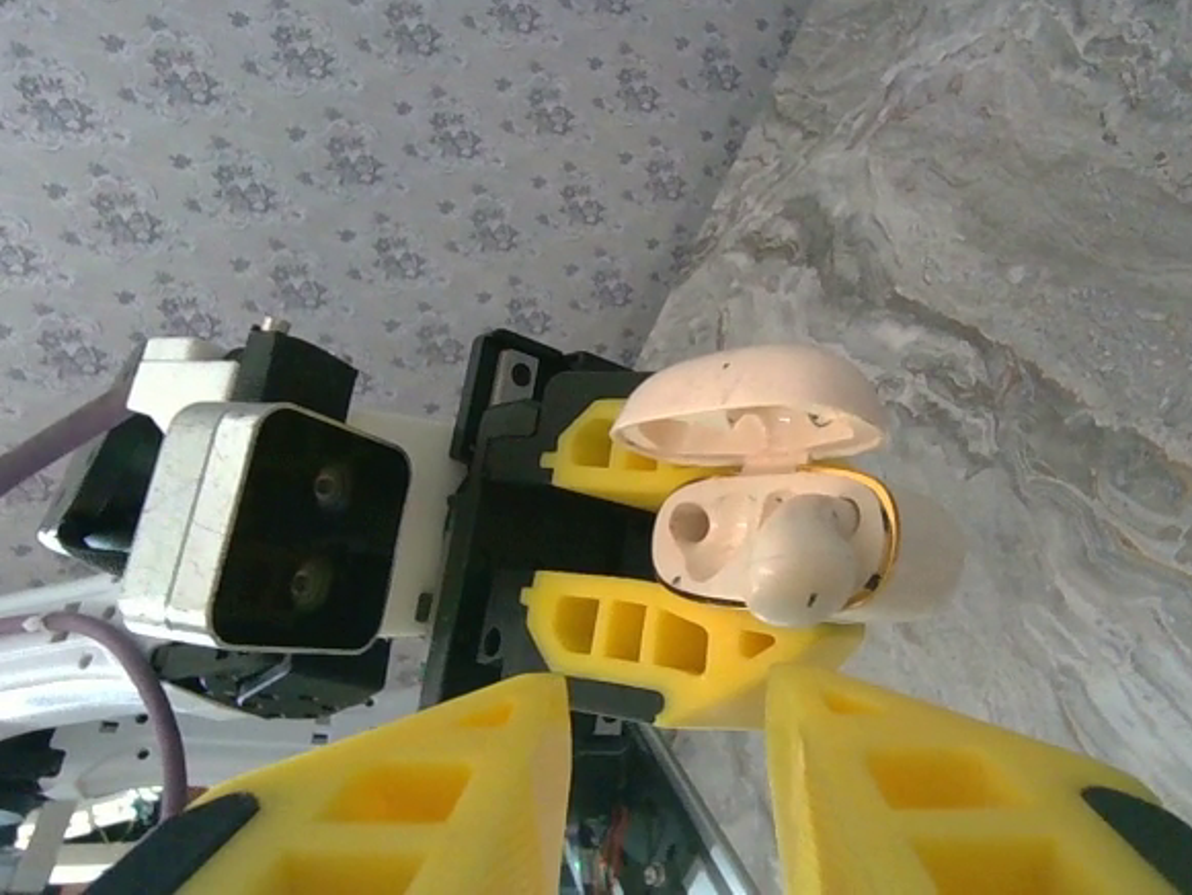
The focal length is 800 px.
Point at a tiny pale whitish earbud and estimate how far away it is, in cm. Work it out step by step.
Position in the image: (805, 571)
Endpoints: (804, 495), (804, 625)
Apparent span = 625 - 495 = 130 px
Real span: about 1.9 cm
Depth = focal length * real span / apparent span = 800 * 1.9 / 130 = 11.7 cm
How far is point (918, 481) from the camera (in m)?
0.446
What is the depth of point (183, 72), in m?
0.596
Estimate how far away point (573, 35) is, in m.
0.701
